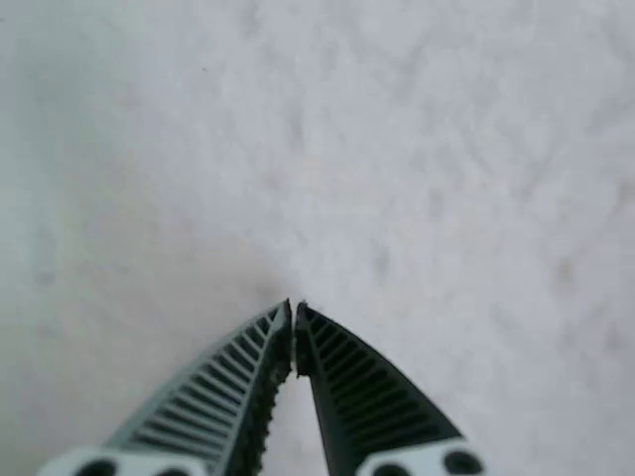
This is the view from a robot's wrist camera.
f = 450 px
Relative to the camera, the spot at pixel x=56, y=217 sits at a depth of 14.7 centimeters.
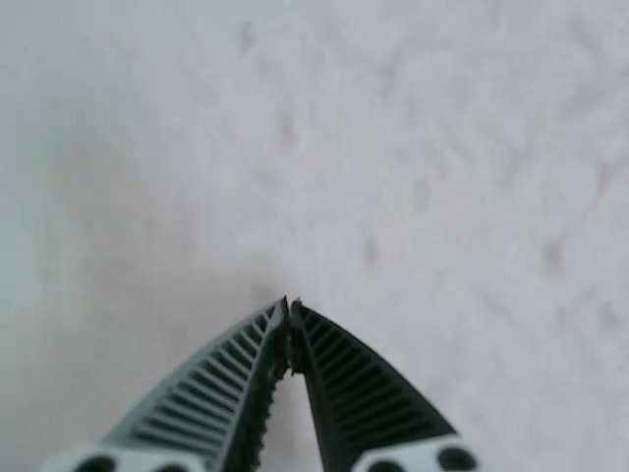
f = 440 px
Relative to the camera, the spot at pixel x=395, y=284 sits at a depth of 13.3 centimeters.
